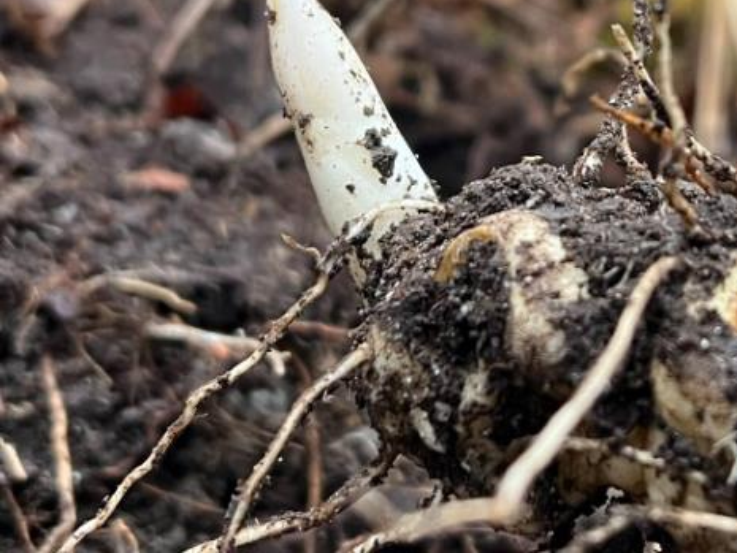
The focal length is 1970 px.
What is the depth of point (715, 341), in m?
0.199
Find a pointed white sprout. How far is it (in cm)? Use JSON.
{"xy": [338, 111], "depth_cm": 22.1}
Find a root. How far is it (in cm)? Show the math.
Pixel: (213, 343)
Edge pixels: (146, 325), (282, 360)
Apparent size = sqrt((282 - 146)^2 + (360 - 325)^2) = 140 px
Real size ≈ 1.8 cm
Distance from the camera = focal length * real size / apparent size = 1970 * 1.8 / 140 = 25.3 cm
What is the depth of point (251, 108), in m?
0.310
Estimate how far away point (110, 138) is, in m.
0.288
